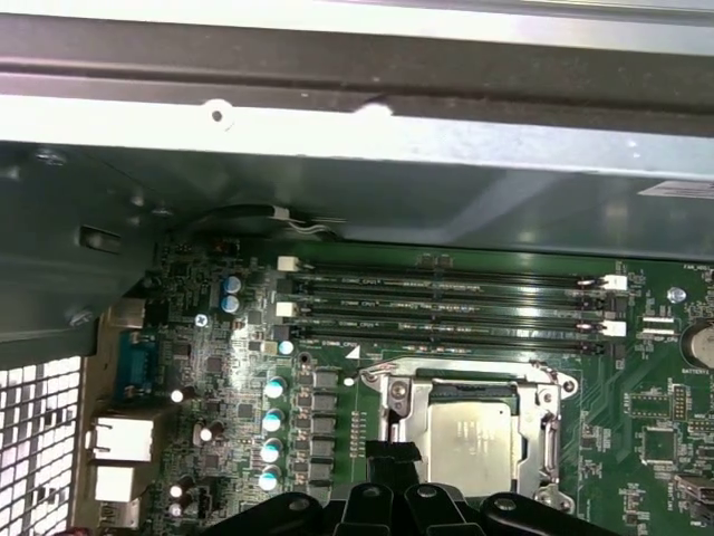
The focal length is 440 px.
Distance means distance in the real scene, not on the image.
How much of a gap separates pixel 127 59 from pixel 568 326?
206mm

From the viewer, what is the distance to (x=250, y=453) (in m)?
0.207

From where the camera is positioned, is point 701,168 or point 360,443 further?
point 360,443

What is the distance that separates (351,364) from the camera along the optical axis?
0.688ft

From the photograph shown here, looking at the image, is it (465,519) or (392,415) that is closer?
(465,519)

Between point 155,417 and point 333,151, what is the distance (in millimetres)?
163

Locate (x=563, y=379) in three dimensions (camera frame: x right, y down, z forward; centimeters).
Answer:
(9.9, 5.0, 20.9)

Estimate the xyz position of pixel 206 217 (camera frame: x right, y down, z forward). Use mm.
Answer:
(-51, -20, 152)

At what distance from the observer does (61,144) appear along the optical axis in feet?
0.217

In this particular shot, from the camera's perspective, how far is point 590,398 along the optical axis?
21.0 centimetres

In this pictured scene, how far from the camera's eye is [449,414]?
0.658 ft

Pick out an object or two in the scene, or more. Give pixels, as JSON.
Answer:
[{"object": "cpu cover", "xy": [415, 441]}]

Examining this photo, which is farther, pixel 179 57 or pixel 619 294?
pixel 619 294

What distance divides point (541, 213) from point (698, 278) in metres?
0.133

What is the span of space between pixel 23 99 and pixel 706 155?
0.101 metres

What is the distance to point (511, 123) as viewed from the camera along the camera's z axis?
0.212 feet

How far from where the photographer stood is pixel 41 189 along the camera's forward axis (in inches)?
4.07

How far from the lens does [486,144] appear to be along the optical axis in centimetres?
6.5
